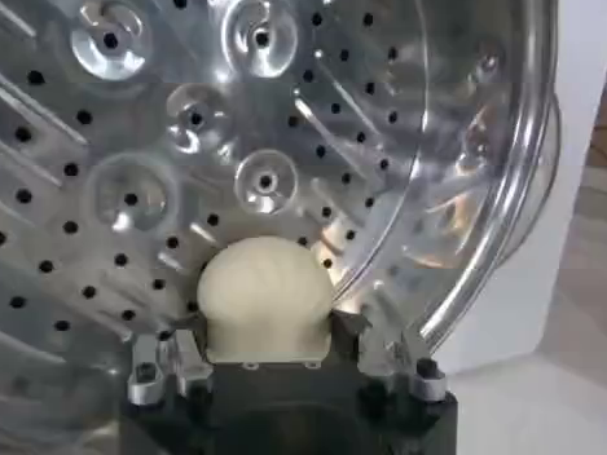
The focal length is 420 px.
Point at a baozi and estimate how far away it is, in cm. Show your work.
Position in the image: (264, 296)
Edges: (197, 299), (331, 299)
Size in pixels = 331 - 197 = 134 px
True size: about 6.6 cm
Distance = focal length * true size / size in pixels = 420 * 6.6 / 134 = 20.7 cm
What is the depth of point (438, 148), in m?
0.236
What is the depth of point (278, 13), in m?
0.207
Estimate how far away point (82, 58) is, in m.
0.183
